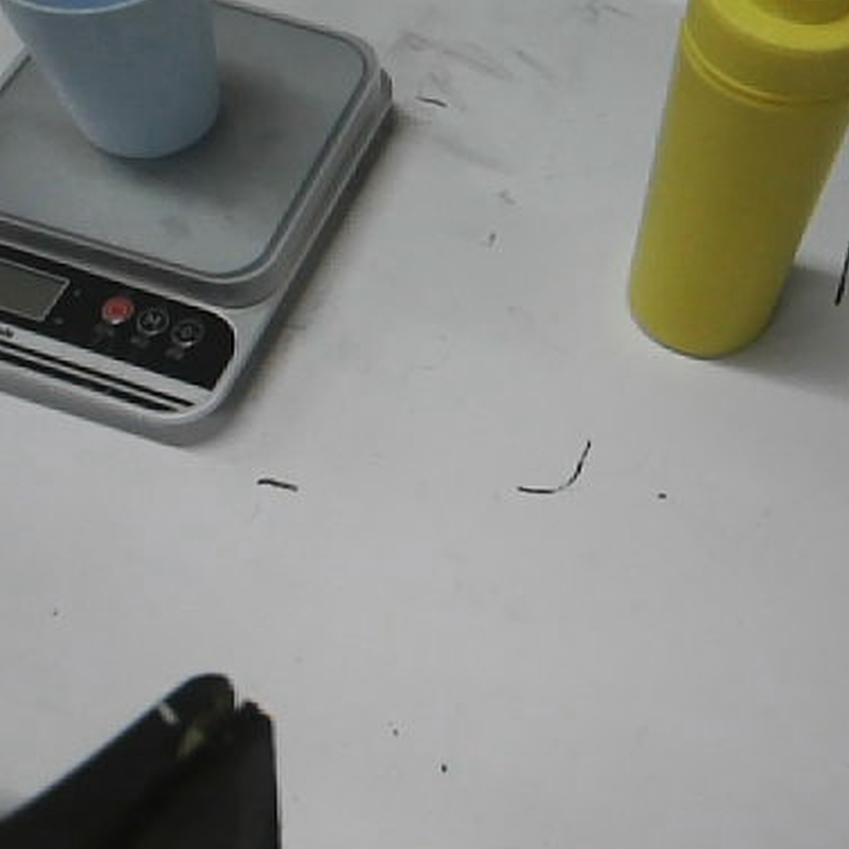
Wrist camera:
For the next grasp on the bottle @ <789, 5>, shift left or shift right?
Right, as far as I can tell.
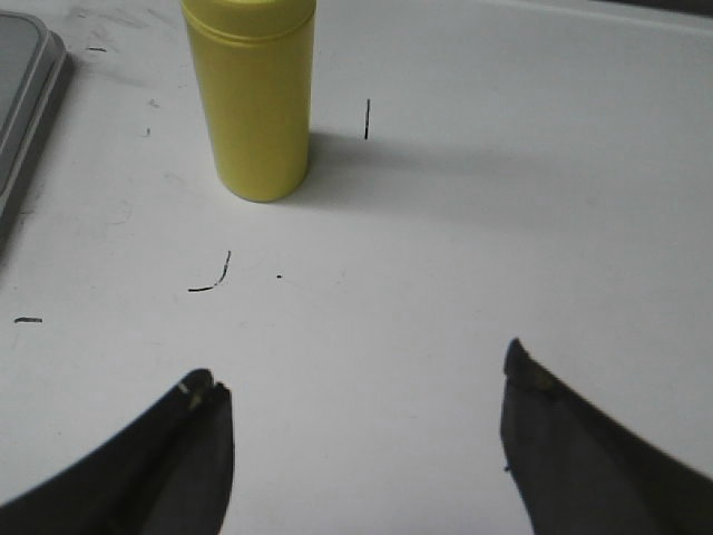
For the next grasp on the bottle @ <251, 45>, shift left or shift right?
Left, as far as I can tell.
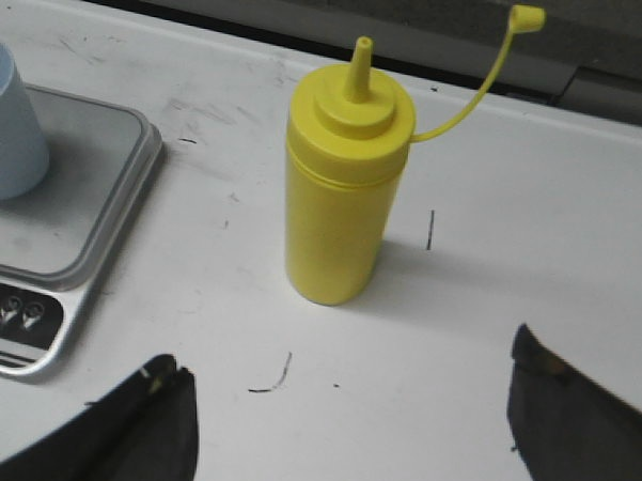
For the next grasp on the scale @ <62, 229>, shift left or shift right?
Left, as far as I can tell.
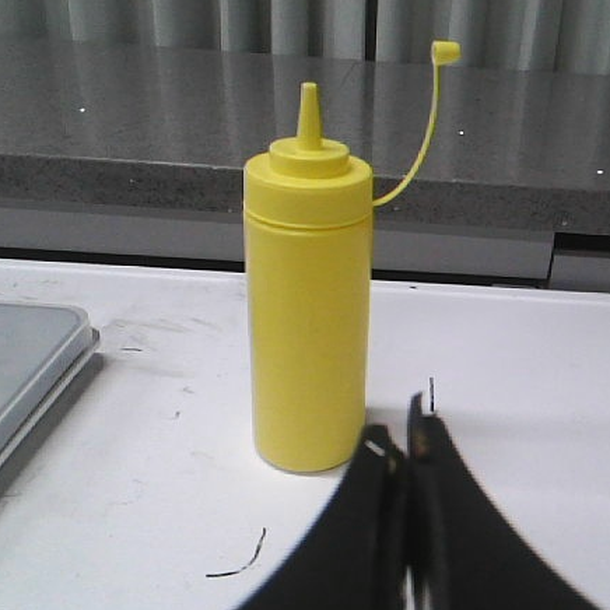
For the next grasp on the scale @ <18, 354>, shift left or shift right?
Left, as far as I can tell.
